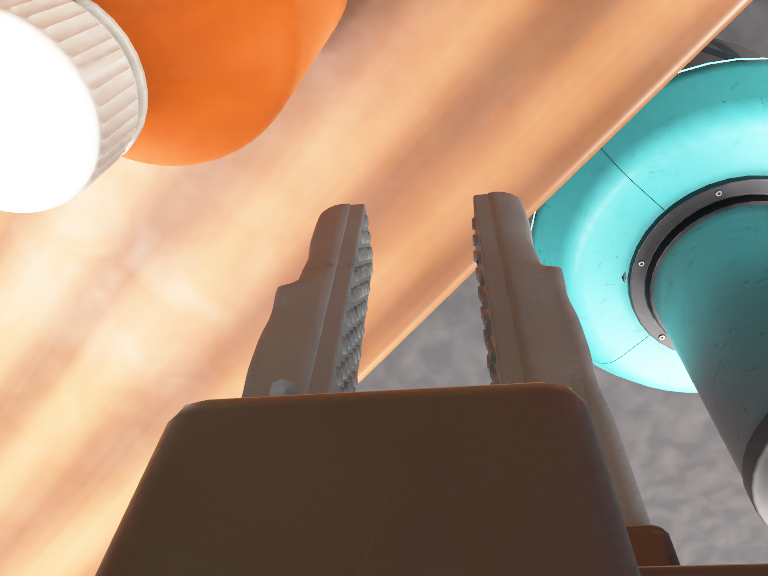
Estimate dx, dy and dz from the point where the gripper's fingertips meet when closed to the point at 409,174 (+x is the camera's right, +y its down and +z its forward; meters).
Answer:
(0.001, -0.030, 0.102)

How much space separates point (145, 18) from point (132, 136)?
0.069 feet

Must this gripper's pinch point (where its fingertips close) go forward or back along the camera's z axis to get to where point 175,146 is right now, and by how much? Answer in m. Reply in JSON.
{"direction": "back", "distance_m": 0.031}

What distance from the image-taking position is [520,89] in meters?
0.25

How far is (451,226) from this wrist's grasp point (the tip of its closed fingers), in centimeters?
11.4

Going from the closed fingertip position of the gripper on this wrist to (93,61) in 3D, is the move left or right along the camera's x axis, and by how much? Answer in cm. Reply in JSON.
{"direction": "left", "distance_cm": 4.7}

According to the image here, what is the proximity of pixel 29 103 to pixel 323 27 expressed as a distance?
0.10m

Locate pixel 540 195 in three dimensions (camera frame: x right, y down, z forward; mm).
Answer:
(61, -36, 271)

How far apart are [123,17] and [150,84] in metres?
0.01

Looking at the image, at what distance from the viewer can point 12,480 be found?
370 millimetres

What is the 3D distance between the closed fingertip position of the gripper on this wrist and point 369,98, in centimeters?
10.5

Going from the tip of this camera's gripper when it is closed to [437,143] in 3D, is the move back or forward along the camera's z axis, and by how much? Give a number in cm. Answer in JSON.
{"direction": "forward", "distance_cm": 9.5}

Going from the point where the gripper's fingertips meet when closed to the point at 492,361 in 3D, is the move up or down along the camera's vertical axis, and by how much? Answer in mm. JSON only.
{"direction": "down", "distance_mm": 26}

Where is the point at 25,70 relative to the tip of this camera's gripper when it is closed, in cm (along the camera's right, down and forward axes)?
(-5.3, -1.3, -8.2)

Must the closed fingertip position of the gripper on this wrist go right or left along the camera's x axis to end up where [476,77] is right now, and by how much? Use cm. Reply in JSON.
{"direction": "right", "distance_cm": 2.4}

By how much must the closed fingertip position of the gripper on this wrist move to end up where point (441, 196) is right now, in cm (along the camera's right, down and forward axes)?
(1.4, -2.2, 10.6)

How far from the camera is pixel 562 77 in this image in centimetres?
24.8

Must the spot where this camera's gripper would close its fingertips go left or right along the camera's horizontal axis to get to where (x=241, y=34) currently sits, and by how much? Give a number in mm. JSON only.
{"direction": "left", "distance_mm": 35}

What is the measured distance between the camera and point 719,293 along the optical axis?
0.54m

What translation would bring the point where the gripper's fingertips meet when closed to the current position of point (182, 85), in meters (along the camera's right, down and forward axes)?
(-0.044, -0.021, -0.047)
